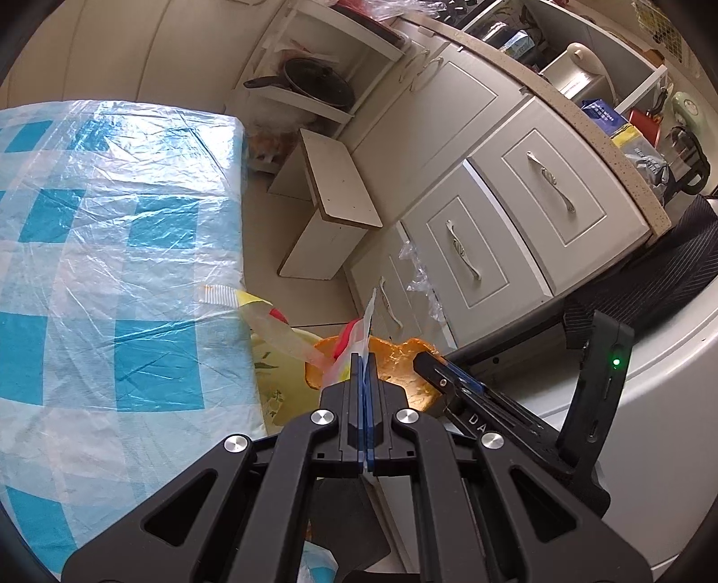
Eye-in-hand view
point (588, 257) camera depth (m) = 0.318
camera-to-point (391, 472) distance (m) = 0.068
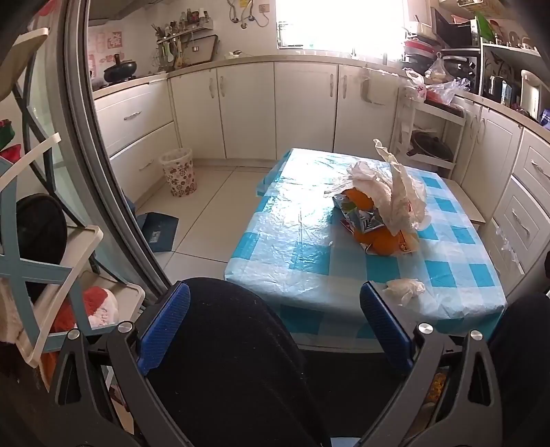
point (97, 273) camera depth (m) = 0.357
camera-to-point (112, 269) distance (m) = 0.343
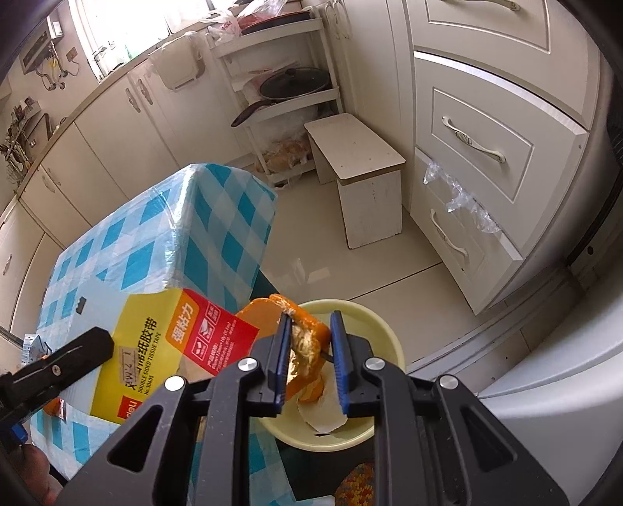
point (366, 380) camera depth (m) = 0.073
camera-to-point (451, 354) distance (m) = 0.461
